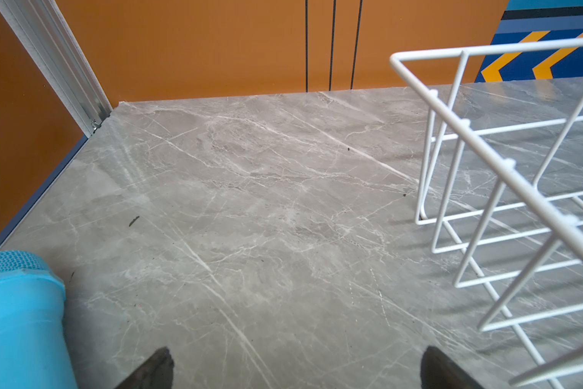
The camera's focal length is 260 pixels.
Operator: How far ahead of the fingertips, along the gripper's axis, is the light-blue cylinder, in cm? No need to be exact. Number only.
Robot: 4
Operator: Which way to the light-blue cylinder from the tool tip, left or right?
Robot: left
